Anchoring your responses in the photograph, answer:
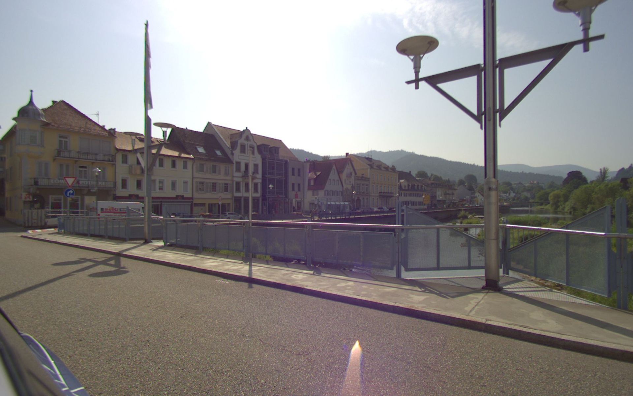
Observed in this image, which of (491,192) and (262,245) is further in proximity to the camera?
(262,245)

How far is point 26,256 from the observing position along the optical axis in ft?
34.6

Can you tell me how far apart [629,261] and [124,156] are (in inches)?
1877

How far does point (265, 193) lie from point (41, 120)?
3655cm

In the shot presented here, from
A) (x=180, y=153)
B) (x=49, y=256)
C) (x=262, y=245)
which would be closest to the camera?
(x=262, y=245)

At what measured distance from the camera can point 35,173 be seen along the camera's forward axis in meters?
34.7

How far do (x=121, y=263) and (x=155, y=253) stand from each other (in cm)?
127

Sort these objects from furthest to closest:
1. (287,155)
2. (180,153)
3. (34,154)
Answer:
(287,155) → (180,153) → (34,154)

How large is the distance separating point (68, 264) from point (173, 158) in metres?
40.7

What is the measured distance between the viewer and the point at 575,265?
511 centimetres

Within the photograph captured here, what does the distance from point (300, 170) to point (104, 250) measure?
61.6m

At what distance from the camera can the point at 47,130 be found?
35.7m

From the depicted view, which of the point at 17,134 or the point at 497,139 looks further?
the point at 17,134

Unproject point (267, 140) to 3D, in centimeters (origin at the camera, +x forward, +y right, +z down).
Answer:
(7237, -961, -1207)

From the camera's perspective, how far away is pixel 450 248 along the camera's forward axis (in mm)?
6462

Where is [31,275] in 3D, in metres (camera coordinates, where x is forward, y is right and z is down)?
(7.50, -6.38, 1.73)

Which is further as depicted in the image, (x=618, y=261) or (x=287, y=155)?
(x=287, y=155)

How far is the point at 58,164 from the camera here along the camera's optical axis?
36444 mm

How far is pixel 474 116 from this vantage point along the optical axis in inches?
224

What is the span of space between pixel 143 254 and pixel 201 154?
147 feet

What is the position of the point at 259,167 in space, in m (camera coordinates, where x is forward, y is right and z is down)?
(61.75, -9.76, -5.43)

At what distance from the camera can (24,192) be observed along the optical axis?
3404cm

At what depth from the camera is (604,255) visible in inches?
183
